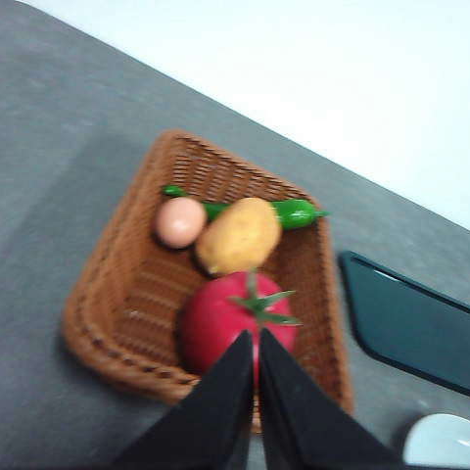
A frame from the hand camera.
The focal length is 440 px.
With the round glossy red tomato seen at (230, 328) as the reference, is the brown wicker basket seen at (122, 295) to its left or right in the image?
Left.
Should the round glossy red tomato seen at (230, 328) go down or up in the frame in order to reach the orange-brown fruit seen at (240, 236)?
Up.
Seen from the wrist camera, is moving the brown wicker basket seen at (122, 295) toward the orange-brown fruit seen at (240, 236) a move to the right or to the left?
Right.
